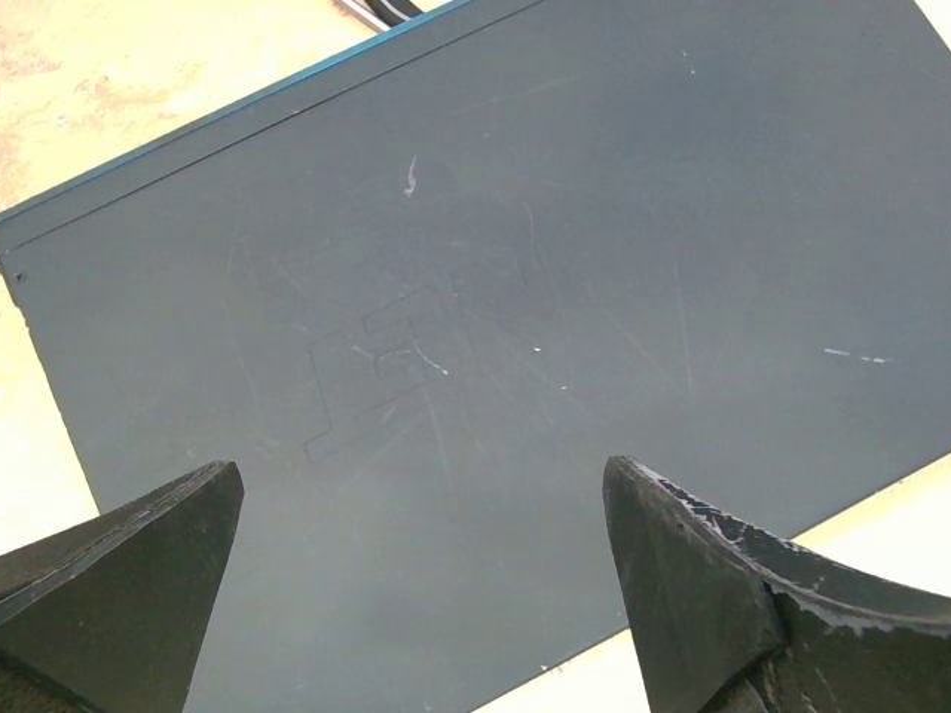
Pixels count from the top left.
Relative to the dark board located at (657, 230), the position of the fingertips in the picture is lower.
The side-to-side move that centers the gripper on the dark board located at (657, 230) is 9.9 centimetres to the right.
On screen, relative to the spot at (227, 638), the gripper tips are higher.
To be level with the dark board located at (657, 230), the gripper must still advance 15.5 centimetres.
